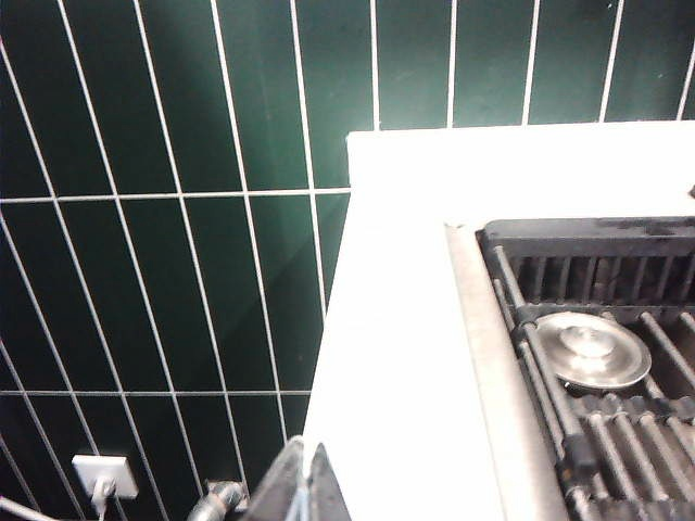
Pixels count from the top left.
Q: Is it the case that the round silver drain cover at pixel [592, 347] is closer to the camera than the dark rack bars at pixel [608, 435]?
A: No
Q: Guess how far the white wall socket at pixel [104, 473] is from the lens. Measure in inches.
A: 31.9
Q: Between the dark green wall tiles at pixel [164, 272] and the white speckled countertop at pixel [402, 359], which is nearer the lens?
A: white speckled countertop
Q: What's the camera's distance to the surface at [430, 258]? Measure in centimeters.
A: 38.8
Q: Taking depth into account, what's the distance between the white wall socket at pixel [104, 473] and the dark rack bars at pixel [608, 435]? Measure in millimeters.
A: 794
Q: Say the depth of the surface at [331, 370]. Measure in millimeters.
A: 278
